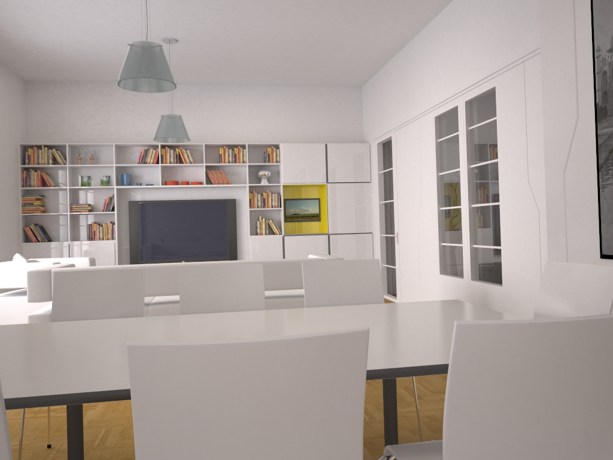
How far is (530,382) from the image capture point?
45.4 inches

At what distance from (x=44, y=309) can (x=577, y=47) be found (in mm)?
4523

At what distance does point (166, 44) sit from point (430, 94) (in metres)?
3.37

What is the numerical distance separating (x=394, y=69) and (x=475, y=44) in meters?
2.36

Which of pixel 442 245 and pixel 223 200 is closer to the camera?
pixel 442 245

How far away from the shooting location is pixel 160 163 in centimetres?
817

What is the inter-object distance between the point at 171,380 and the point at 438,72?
225 inches

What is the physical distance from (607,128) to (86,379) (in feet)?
10.5

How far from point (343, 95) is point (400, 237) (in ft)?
9.65

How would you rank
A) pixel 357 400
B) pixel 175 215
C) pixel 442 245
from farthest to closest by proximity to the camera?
pixel 175 215
pixel 442 245
pixel 357 400

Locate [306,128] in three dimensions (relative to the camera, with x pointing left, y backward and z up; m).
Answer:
(-0.01, -8.94, 1.52)

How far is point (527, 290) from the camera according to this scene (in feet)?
14.6

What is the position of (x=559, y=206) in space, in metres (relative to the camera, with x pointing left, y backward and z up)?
(-1.79, -3.77, 0.09)

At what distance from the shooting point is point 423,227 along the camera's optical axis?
6.62 metres

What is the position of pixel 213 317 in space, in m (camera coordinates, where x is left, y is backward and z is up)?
(0.44, -2.49, -0.46)

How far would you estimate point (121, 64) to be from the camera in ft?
24.6

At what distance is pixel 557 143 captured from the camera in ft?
12.4

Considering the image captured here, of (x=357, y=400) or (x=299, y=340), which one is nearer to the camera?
(x=299, y=340)

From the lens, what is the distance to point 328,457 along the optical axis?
3.67ft

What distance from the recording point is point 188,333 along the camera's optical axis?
83.0 inches

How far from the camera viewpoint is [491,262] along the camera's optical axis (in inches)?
202

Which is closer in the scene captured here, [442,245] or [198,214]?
[442,245]

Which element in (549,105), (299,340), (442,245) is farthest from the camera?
(442,245)
